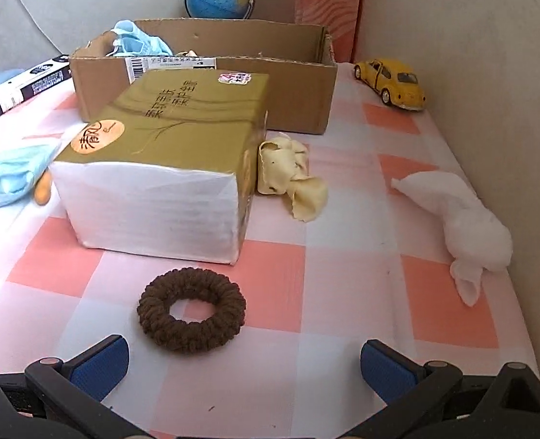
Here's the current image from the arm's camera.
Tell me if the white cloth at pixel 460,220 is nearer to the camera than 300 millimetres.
yes

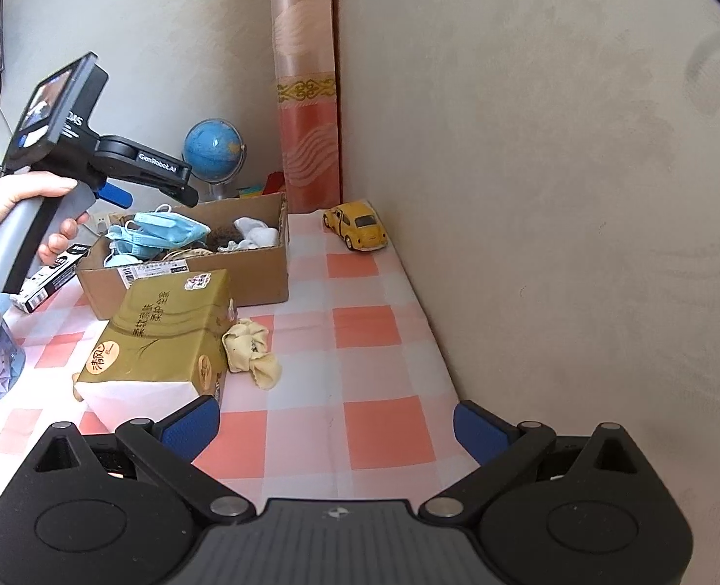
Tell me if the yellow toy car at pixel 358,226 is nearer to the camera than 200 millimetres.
no

